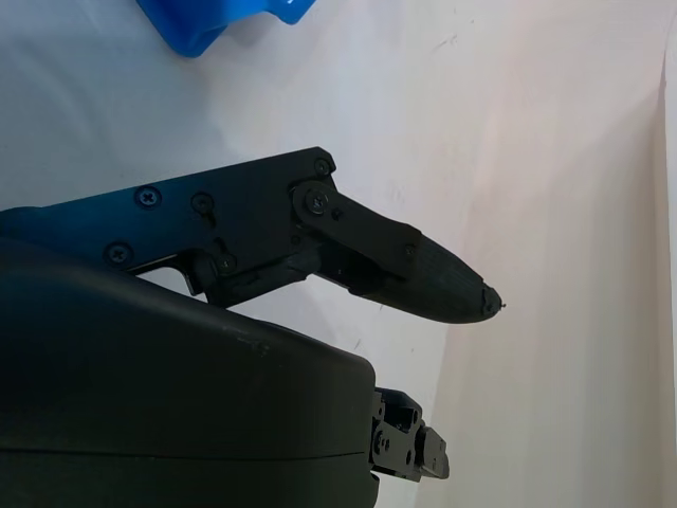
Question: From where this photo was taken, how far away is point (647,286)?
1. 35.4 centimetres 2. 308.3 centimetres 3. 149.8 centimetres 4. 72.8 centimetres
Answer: 4

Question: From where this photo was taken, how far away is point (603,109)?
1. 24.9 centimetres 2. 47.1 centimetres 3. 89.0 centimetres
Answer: 3

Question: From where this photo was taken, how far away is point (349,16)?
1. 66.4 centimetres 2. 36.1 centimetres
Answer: 2

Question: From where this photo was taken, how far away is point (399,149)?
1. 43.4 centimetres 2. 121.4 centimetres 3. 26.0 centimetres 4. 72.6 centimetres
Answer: 1

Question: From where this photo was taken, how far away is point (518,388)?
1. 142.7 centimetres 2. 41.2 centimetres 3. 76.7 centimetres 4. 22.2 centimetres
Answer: 3

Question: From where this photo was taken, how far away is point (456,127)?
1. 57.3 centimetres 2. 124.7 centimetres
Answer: 1

